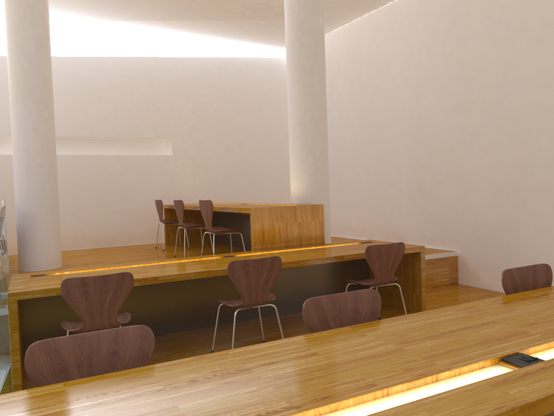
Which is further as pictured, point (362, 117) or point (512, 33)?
point (362, 117)

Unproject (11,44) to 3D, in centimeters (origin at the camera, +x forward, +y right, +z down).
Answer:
(499, -277, -170)

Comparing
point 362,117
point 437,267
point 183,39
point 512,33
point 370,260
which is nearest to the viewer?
point 370,260

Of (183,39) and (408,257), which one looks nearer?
(408,257)

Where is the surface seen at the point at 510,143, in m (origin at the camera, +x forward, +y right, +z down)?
(4.79, 2.33, -0.65)

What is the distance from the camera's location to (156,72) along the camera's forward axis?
749 cm

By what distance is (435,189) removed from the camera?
5696 millimetres

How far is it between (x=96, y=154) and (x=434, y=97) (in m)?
4.93

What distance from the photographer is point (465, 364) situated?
1.39 m

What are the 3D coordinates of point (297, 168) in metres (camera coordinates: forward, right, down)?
(5.12, 0.22, -0.42)

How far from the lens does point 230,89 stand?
8064 millimetres

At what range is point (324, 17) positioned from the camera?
677 centimetres

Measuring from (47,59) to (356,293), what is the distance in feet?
15.2

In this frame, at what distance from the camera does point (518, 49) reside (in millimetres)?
4666

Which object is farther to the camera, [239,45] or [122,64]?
[239,45]

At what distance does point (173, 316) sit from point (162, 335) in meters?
0.17

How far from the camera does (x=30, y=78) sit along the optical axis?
16.4ft

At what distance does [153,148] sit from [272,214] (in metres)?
3.99

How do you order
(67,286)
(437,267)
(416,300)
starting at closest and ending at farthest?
1. (67,286)
2. (416,300)
3. (437,267)

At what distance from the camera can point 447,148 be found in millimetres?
5511

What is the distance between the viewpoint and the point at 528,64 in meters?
4.57

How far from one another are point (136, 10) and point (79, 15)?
82 cm

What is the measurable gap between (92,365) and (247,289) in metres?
1.63
